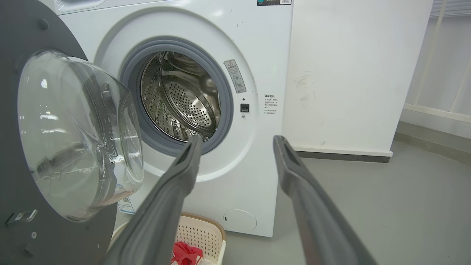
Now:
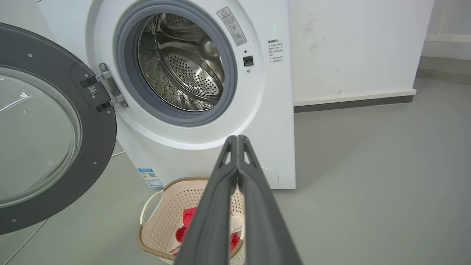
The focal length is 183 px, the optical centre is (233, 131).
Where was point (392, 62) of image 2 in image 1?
[373, 124]
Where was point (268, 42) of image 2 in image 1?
[265, 96]
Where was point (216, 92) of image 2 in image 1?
[208, 124]
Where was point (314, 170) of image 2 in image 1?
[293, 219]
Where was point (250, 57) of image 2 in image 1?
[247, 105]
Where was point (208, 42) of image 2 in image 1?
[210, 80]
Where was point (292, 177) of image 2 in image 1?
[270, 224]
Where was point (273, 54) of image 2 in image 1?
[268, 107]
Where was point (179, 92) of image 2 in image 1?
[172, 118]
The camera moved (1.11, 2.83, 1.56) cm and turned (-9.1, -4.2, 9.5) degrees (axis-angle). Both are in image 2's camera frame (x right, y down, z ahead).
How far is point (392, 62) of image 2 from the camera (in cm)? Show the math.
In image 1: (373, 124)
Lens distortion: too large to triangulate
Depth by eye: about 87.9 cm
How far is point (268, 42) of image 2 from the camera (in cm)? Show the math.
In image 1: (265, 96)
Lens distortion: small
With the camera's turn undone = (265, 96) rotated by (9.1, 4.2, -9.5) degrees = (272, 58)
Shift in y = 58 - 42 = 16 px
Pixels from centre = 58 - 131 = -73 px
Depth = (focal length * move down - pixels from centre * move ahead) / shift = (183 * 2.83 - (-73) * 1.56) / 16 = (517.89 - (-113.88)) / 16 = 631.77 / 16 = 39.5 cm
